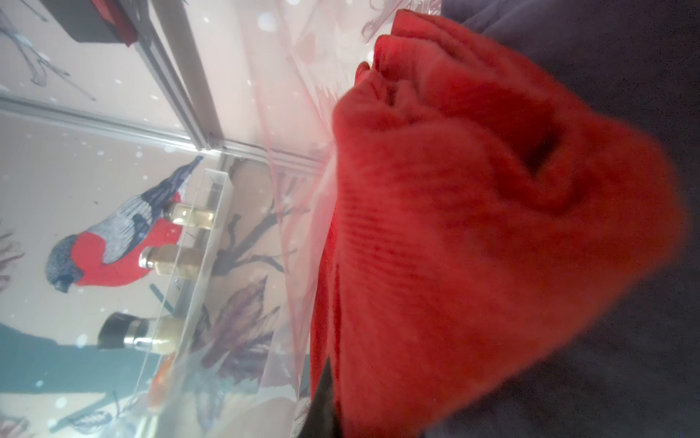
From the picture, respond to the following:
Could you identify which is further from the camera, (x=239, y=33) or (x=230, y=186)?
(x=230, y=186)

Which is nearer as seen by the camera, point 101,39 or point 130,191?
point 101,39

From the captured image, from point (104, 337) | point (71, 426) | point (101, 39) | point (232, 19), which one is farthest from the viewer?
point (71, 426)

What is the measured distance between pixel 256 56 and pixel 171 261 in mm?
403

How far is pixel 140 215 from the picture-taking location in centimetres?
60.3

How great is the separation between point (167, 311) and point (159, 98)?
17.81 inches

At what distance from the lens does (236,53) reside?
0.44m

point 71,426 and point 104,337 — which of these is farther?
point 71,426

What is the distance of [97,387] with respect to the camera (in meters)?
0.51

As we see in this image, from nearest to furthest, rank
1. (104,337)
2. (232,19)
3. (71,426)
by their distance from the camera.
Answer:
1. (232,19)
2. (104,337)
3. (71,426)

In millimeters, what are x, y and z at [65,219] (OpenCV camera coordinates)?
(-660, 6, 566)

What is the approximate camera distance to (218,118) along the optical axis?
0.60 m

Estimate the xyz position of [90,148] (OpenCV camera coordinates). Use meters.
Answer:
(-0.652, -0.157, 0.611)

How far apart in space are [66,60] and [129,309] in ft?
1.60

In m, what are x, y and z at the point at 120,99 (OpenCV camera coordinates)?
(-0.528, -0.249, 0.561)

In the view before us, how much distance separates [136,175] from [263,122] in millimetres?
356

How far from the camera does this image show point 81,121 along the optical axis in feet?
1.97

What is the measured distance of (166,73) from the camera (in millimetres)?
418

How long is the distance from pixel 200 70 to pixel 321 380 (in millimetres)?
585

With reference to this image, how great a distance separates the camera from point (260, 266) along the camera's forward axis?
2.091ft

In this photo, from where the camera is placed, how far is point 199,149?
0.63m

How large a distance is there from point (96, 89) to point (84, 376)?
0.57 meters

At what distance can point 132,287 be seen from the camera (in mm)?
564
